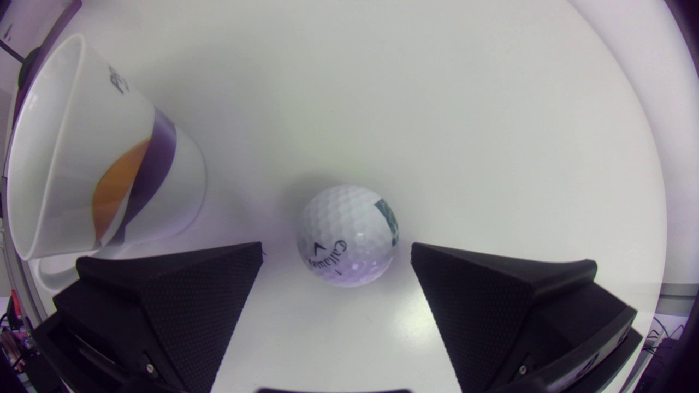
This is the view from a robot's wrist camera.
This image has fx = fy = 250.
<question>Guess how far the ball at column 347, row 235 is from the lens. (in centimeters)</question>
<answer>About 9.2 cm</answer>
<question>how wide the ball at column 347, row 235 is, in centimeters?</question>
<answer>About 4.1 cm</answer>
